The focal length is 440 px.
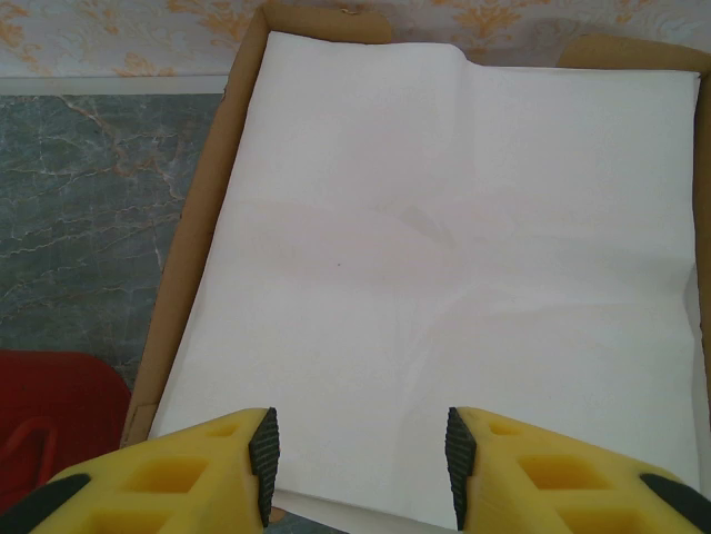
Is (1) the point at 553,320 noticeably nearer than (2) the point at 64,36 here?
Yes

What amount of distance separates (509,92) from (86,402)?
0.764 feet

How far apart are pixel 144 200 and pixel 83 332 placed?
0.256ft

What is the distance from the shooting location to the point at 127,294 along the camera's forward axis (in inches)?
9.17

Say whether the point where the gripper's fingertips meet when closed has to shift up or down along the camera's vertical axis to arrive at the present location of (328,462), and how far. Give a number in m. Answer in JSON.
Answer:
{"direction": "down", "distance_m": 0.041}

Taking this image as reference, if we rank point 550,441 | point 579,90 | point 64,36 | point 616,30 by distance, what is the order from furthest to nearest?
point 64,36, point 616,30, point 579,90, point 550,441

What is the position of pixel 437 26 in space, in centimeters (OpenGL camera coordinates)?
(4.2, 13.0, -23.6)

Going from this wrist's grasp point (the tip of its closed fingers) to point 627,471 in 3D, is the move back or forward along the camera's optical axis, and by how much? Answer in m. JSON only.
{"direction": "back", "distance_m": 0.029}

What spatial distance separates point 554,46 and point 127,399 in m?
0.297

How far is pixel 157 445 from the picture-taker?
73mm

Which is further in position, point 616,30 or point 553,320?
point 616,30

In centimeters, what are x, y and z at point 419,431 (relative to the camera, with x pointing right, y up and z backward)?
(2.3, -6.4, -16.4)

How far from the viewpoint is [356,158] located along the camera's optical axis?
19.5cm

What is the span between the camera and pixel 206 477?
0.064 m

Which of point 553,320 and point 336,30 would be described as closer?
point 553,320

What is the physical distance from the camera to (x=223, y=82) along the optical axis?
0.270m

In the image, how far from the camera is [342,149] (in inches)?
7.74

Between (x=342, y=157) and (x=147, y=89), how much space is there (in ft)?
0.515

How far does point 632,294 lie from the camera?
0.168m

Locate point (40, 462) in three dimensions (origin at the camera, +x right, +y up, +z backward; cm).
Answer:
(-11.1, -6.9, -15.0)

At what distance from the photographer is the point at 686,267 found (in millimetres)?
168

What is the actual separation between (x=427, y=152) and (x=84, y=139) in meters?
0.209

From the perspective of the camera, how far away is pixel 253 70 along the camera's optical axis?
0.682 ft

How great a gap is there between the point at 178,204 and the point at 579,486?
23.4 centimetres

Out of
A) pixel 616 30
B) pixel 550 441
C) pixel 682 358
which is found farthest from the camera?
pixel 616 30

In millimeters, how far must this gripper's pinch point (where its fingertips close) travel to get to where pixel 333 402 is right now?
80

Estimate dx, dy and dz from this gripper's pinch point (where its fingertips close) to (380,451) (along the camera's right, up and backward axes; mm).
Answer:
(7, -36, -71)
